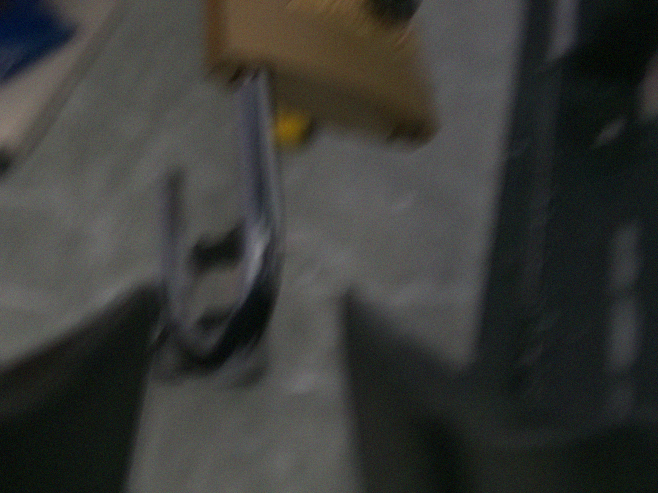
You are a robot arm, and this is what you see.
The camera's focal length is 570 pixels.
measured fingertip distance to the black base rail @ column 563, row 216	40.6 centimetres
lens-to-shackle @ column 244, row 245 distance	10.9 centimetres
